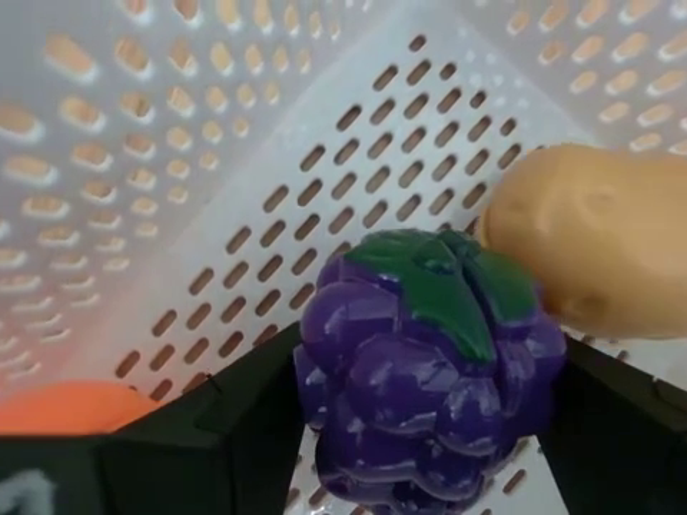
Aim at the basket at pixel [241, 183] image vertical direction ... Up
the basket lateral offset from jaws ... Left 44mm
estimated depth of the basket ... 121mm
